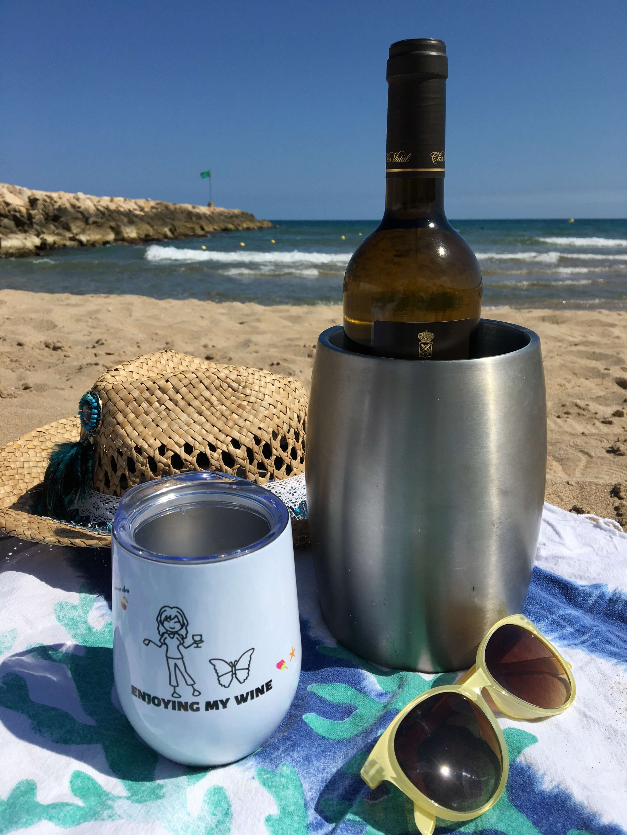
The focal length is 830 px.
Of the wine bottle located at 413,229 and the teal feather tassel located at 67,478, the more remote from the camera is the teal feather tassel.
